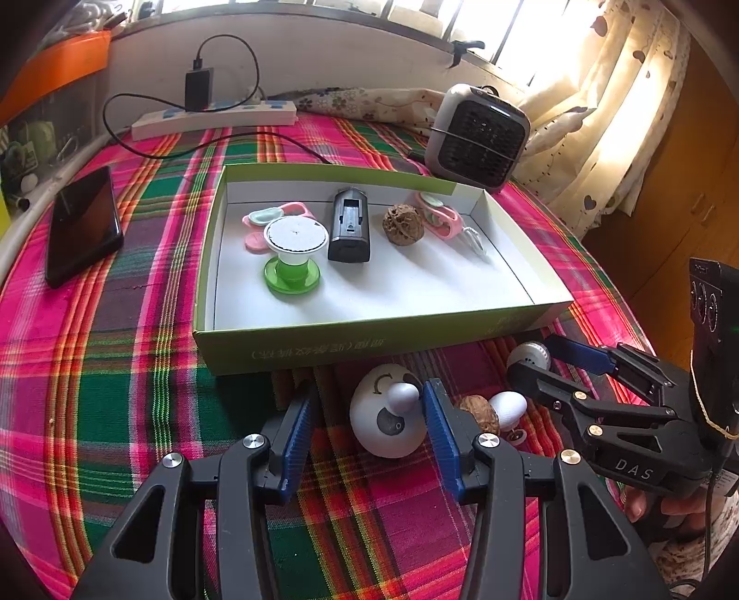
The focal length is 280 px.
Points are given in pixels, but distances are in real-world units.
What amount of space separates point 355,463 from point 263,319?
8.4 cm

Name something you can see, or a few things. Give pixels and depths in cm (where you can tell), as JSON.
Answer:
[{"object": "small white jar", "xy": [529, 355], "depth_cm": 15.0}, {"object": "small white egg", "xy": [508, 406], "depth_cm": 12.5}, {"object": "loose walnut", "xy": [480, 413]}, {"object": "black phone", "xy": [83, 226]}, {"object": "white egg-shaped toy", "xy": [388, 424], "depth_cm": 10.8}, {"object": "green-and-white open box", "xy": [369, 341], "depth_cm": 12.7}]

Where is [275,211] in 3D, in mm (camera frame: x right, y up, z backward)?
(-58, 63, -160)

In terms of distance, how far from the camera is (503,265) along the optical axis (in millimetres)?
236

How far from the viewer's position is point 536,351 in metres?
0.147

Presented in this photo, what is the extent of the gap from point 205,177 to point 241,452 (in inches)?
9.61

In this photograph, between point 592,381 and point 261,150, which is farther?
point 261,150

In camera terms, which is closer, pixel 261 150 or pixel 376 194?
pixel 376 194

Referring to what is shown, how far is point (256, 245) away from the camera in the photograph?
0.167 m

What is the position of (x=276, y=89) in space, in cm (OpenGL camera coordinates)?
(-16.5, 39.8, -36.9)

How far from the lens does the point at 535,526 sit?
0.104m

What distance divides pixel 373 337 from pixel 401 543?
0.095 meters

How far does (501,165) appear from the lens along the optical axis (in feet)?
0.965

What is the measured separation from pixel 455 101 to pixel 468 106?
1.5cm

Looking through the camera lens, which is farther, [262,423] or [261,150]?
[261,150]

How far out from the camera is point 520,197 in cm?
40.3

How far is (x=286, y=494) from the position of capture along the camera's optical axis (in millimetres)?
64

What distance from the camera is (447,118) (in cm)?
26.7
